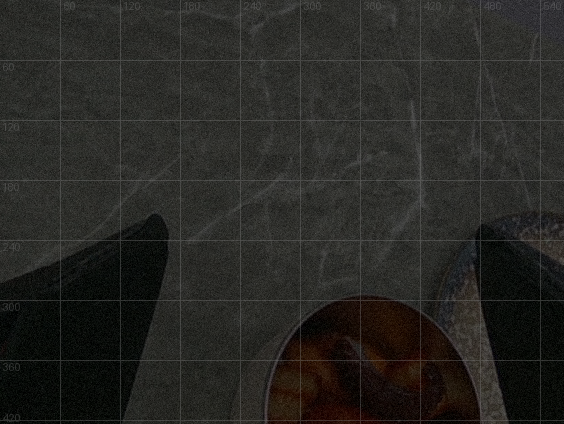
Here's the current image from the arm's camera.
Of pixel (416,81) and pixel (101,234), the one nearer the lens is pixel (101,234).
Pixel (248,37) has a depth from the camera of 407 mm.
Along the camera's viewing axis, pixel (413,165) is 412 mm out.
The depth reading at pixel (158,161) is 339 mm.
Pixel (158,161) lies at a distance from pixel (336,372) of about 162 mm.
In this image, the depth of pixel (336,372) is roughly 289 mm.
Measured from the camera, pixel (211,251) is 327 mm away.
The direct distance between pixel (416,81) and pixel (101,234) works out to 287 mm.
